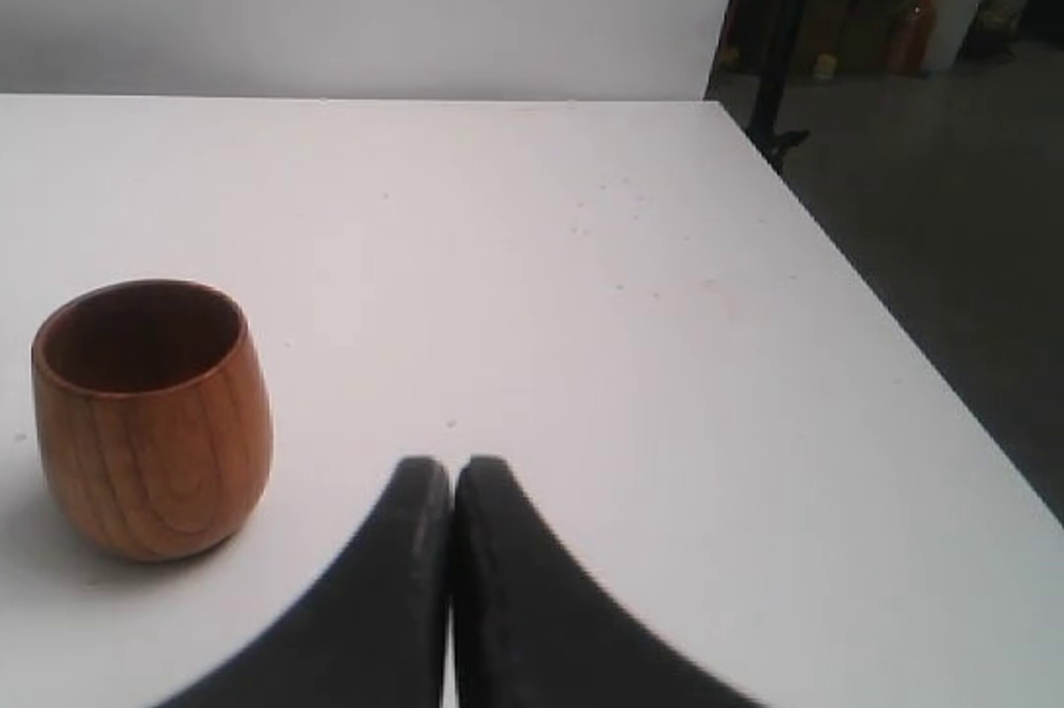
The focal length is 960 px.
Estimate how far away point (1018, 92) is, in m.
2.886
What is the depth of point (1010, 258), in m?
2.072
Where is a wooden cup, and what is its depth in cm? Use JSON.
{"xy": [147, 375], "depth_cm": 35.8}
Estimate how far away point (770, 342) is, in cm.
46.4
